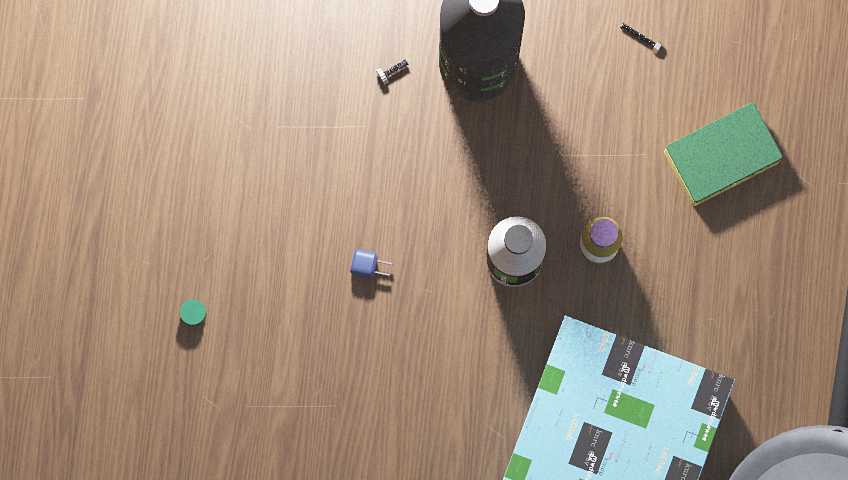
- the sponge located at 723,154 max extent: 0.1 metres
- distance from camera to the bolt located at 641,37: 3.2 metres
